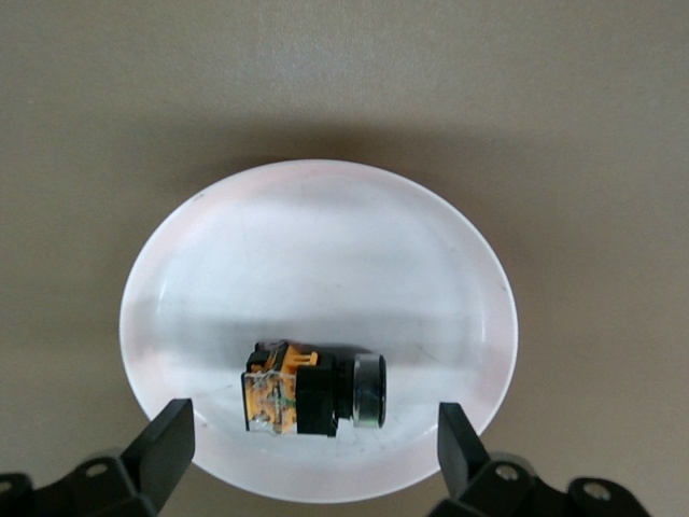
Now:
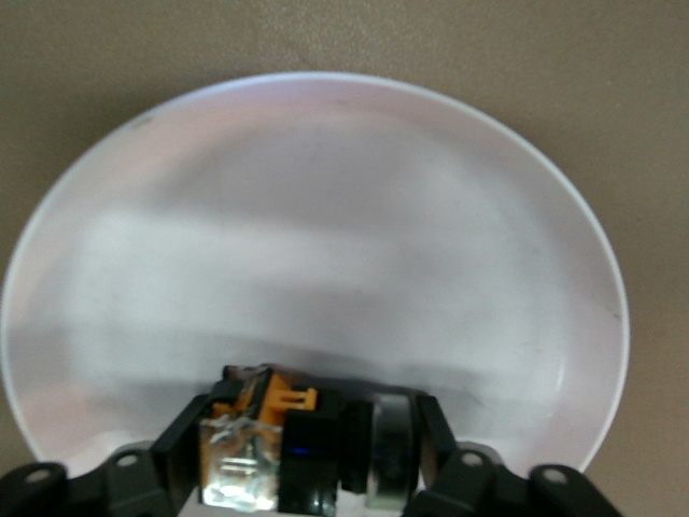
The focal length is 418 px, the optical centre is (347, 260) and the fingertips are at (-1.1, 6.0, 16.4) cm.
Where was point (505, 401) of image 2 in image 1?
[447, 349]
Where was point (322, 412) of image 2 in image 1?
[321, 366]
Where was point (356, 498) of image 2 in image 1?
[349, 421]
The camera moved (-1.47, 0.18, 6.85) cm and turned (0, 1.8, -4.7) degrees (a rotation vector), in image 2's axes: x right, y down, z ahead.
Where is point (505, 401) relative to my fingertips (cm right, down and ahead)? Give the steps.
Match in image 1: (447, 349)
Lens distortion: small
Without the rotation = (447, 349) rotated by (0, -1.8, 4.7) degrees = (426, 356)
Parallax in x = 426 - 505 = -79 px
Pixels from centre = 426 - 347 = 79 px
Depth = (focal length * move right - pixels from centre * move ahead) / parallax = (418 * (-1.47) - 79 * 6.85) / (-79) = (-614.46 - 541.15) / (-79) = -1155.61 / (-79) = 14.6 cm
Right of the camera = (x - centre x) * depth / focal length = (505 - 347) * 14.6 / 418 = 5.5 cm
Down from the camera = (y - centre y) * depth / focal length = (401 - 260) * 14.6 / 418 = 4.9 cm
From the fingertips = (right, down, depth) - fingertips = (5.5, 4.9, 14.6) - (-1.1, 6.0, 16.4) = (6.6, -1.1, -1.8) cm
Would the fingertips close on that exact spot? no
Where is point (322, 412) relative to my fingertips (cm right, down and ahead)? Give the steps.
Match in image 1: (321, 366)
Lens distortion: small
Without the rotation = (321, 366) rotated by (0, -1.8, 4.7) degrees = (299, 363)
Parallax in y = 363 - 412 = -49 px
Pixels from centre = 363 - 260 = 103 px
Depth = (focal length * move down - pixels from centre * move ahead) / parallax = (418 * 0.18 - 103 * 6.85) / (-49) = (75.24 - 705.55) / (-49) = -630.31 / (-49) = 12.9 cm
Right of the camera = (x - centre x) * depth / focal length = (322 - 347) * 12.9 / 418 = -0.8 cm
Down from the camera = (y - centre y) * depth / focal length = (412 - 260) * 12.9 / 418 = 4.7 cm
From the fingertips = (right, down, depth) - fingertips = (-0.8, 4.7, 12.9) - (-1.1, 6.0, 16.4) = (0.3, -1.3, -3.5) cm
Would the fingertips close on that exact spot? maybe
